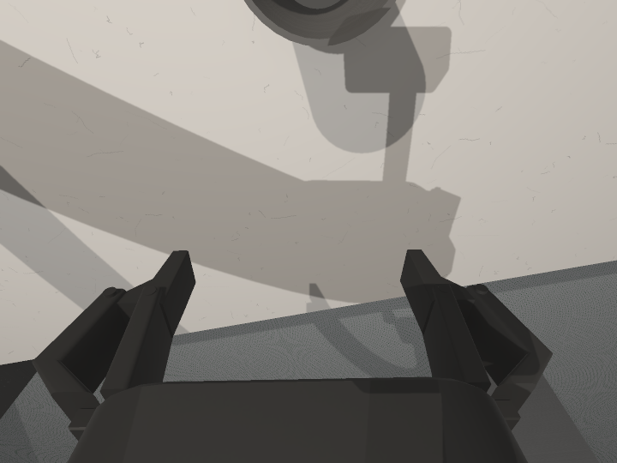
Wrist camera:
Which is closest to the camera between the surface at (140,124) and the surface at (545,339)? the surface at (140,124)
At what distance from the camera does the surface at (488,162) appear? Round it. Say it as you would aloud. ten inches
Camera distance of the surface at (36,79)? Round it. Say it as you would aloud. nine inches
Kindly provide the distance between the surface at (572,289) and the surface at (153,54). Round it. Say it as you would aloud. seventy-seven inches
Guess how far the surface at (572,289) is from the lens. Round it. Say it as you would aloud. sixty inches
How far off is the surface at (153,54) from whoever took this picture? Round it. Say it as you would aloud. nine inches
